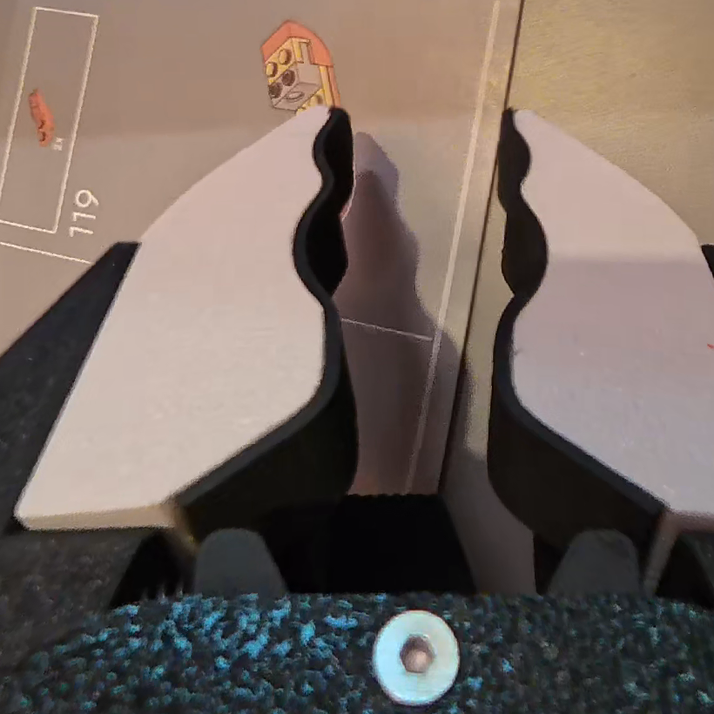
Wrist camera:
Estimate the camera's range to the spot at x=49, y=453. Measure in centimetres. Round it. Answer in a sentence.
Looking through the camera, the spot at x=49, y=453 is about 7 centimetres away.
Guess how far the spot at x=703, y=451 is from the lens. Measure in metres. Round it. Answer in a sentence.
The estimated depth of the spot at x=703, y=451 from the camera is 0.07 metres.
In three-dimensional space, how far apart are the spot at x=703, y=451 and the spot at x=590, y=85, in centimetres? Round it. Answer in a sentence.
The spot at x=703, y=451 and the spot at x=590, y=85 are 10 centimetres apart.
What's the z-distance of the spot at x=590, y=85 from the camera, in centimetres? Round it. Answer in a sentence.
In this image, the depth of the spot at x=590, y=85 is roughly 13 centimetres.
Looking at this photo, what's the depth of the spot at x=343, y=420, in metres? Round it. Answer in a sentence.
From the lens, the spot at x=343, y=420 is about 0.08 metres away.
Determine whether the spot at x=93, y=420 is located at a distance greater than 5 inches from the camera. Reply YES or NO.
NO.
